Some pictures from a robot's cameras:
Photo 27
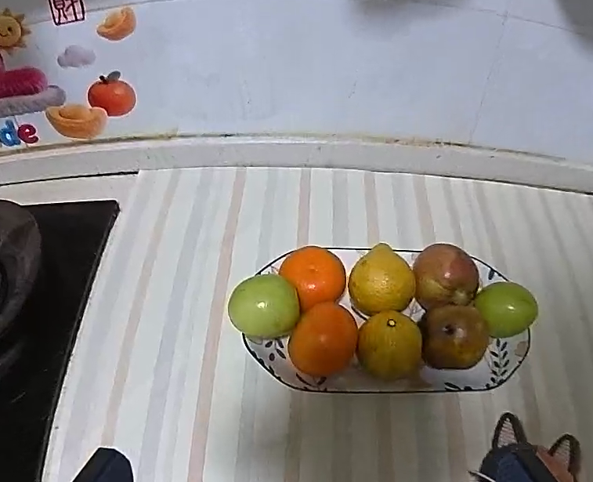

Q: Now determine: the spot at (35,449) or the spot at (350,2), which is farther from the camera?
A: the spot at (350,2)
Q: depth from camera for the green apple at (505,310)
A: The camera is 41.1 centimeters from the green apple at (505,310).
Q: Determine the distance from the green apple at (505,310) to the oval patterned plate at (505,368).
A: 5.5 centimeters or so.
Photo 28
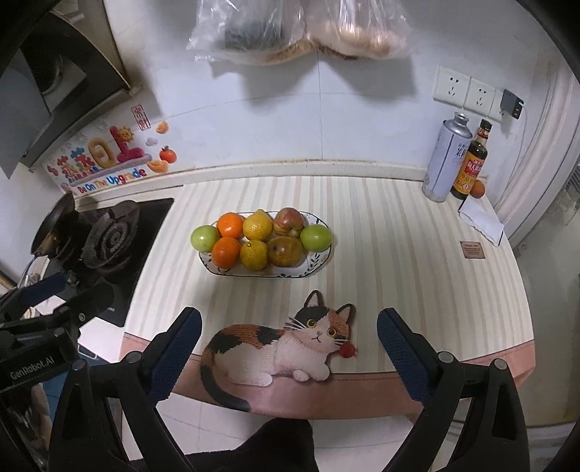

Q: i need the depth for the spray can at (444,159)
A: That's 40.7 centimeters.
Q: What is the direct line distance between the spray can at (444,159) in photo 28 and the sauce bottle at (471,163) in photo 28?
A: It comes to 10.5 centimeters.
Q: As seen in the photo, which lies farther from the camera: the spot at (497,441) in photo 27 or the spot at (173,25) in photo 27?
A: The spot at (173,25) in photo 27 is deeper.
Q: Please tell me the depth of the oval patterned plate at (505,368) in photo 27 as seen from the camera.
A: Approximately 41.0 centimeters.
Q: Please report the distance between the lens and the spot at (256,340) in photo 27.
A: Its depth is about 42.8 centimeters.
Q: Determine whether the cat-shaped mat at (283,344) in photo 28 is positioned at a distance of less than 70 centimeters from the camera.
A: yes
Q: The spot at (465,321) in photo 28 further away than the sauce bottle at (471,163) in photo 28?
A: no
